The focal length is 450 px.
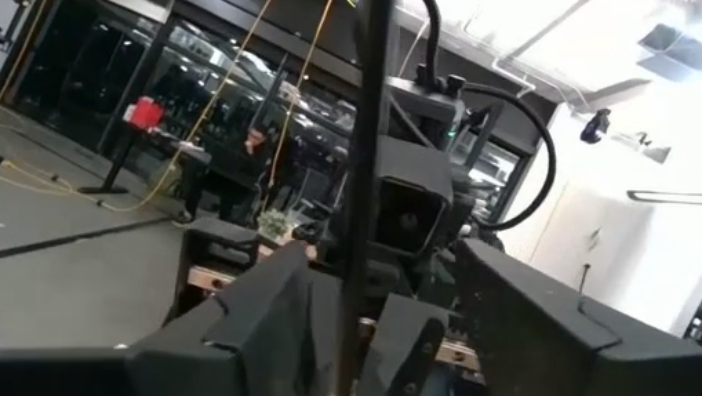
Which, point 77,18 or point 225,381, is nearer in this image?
point 225,381

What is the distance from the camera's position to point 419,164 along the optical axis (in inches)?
8.58

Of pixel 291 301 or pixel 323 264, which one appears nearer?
pixel 291 301

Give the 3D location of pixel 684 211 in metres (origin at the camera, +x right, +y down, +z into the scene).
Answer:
(2.811, 0.115, 3.750)

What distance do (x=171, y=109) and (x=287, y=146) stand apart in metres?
1.400

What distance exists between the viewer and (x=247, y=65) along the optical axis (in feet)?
16.341

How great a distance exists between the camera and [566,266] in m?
4.608

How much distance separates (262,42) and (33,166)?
2.643 m

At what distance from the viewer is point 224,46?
16.325 feet

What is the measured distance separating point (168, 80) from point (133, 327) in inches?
130.12

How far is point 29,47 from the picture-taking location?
4964 mm

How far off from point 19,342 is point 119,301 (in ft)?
2.457

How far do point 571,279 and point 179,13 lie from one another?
5.102 m

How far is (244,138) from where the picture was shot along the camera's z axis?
183.48 inches

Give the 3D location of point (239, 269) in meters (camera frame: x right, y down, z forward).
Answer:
(-0.058, 0.037, 0.232)

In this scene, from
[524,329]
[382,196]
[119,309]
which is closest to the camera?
[524,329]

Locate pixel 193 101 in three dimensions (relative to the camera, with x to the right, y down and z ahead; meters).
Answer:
(-1.774, -1.090, 4.983)

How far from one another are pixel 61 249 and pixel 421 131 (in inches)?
133.99

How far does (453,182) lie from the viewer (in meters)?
0.217

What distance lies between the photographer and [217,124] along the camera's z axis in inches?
194.70

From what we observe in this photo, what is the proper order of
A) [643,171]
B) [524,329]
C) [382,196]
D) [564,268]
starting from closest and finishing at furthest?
[524,329]
[382,196]
[643,171]
[564,268]

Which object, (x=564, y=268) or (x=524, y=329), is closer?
(x=524, y=329)

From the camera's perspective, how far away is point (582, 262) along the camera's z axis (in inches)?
175.41
